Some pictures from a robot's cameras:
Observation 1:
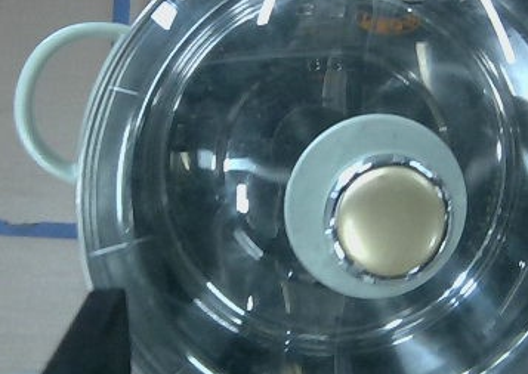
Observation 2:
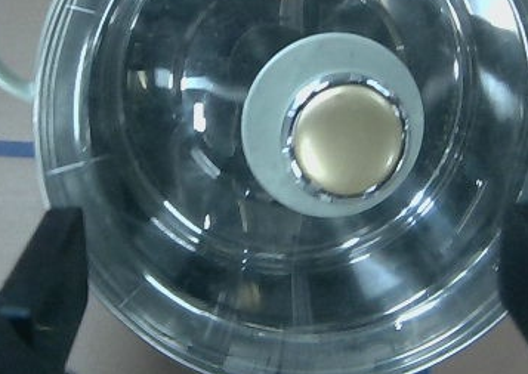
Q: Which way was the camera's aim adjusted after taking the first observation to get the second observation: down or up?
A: Down
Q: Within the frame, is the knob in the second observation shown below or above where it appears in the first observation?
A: Above
